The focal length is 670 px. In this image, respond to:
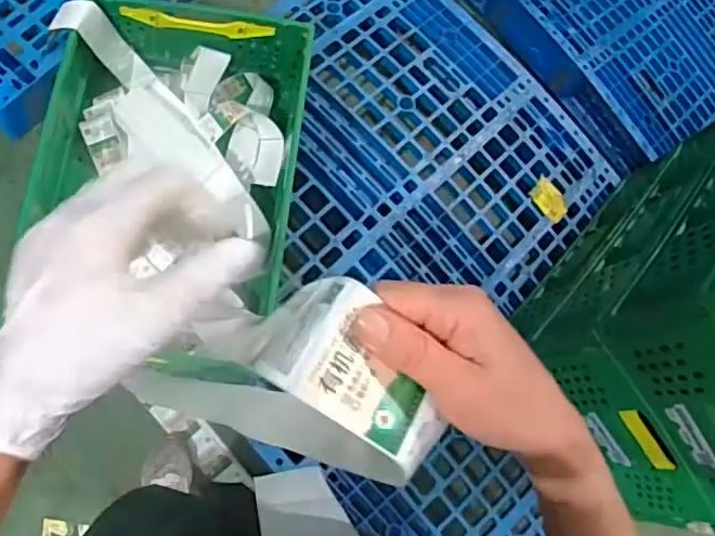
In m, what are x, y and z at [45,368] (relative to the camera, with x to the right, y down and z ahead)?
(-0.124, 0.038, 0.243)

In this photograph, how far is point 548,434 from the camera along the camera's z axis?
0.30 metres

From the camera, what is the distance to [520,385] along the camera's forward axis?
295 mm

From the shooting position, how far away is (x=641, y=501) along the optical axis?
3.121 ft

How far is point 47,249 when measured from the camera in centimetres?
25.3

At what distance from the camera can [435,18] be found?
1325mm

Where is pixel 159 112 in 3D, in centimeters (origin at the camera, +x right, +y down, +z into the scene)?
(-33.1, -27.9, 111.0)

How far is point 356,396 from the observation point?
0.28 meters

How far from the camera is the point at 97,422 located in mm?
1108

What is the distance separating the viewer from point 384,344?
290 mm

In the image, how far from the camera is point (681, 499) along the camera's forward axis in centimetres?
86.7
